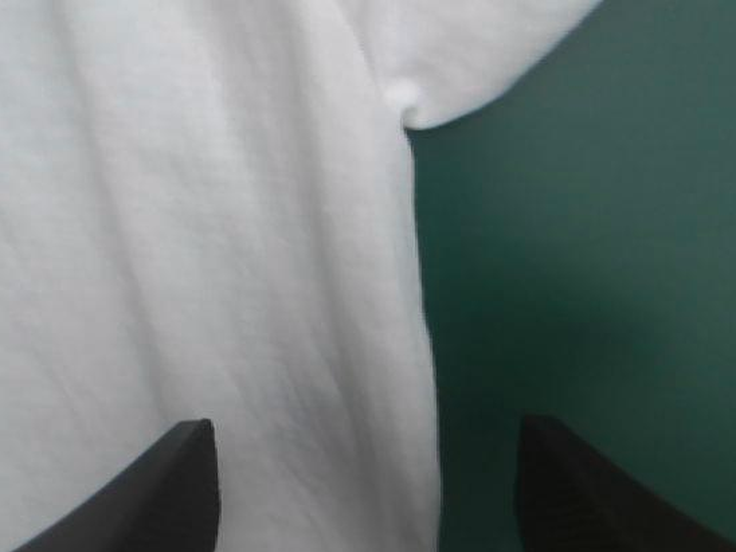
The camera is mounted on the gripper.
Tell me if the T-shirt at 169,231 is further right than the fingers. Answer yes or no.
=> no
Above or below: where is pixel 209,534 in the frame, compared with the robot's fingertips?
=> below
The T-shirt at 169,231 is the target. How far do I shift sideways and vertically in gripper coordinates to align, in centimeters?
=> left: 3.8; up: 3.8
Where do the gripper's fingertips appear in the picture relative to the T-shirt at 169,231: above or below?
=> below
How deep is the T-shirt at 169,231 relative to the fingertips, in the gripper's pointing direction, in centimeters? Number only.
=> 2.5
